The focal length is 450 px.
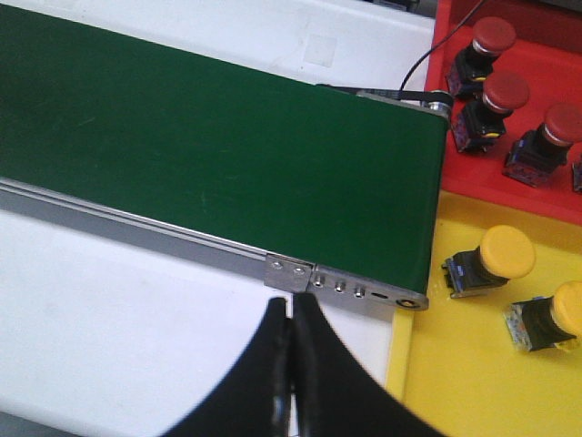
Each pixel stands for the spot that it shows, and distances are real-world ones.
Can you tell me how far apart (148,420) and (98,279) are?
0.113 m

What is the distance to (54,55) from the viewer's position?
1.170ft

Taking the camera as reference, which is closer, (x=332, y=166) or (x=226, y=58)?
(x=332, y=166)

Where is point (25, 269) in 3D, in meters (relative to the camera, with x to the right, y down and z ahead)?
(-0.205, 0.048, 0.354)

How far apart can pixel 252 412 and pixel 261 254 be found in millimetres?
240

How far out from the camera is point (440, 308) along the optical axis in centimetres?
36.5

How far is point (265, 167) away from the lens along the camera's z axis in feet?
1.079

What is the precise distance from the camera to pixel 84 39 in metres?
0.365

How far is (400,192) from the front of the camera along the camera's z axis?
1.080 feet

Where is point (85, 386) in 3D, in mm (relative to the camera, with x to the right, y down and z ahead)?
(-144, 127, 322)

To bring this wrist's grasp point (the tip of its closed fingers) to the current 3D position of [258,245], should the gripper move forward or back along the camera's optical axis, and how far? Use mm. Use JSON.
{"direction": "forward", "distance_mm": 187}

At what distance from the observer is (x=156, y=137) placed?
333 mm

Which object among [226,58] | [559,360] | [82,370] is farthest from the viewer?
[226,58]

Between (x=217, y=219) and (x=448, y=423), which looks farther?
(x=448, y=423)

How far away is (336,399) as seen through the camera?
0.226 ft

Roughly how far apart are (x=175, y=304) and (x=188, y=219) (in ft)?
0.273

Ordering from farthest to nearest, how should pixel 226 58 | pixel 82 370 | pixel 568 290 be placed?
pixel 226 58, pixel 82 370, pixel 568 290

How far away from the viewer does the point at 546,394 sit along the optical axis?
0.342 metres

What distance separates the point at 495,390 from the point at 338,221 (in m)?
0.177

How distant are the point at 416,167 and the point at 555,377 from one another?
7.64 inches

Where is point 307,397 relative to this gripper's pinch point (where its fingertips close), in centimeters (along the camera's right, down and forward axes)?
(0.0, -0.1, -4.2)

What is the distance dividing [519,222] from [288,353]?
35.6 cm

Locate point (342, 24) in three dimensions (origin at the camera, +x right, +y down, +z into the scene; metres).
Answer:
(0.060, -0.202, 0.494)

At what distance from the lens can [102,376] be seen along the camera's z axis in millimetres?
325

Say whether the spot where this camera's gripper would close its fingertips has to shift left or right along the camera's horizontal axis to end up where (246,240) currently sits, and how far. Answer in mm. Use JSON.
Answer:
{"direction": "left", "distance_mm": 31}

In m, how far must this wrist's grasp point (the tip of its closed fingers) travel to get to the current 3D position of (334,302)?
0.252

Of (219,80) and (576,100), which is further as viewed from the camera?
(576,100)
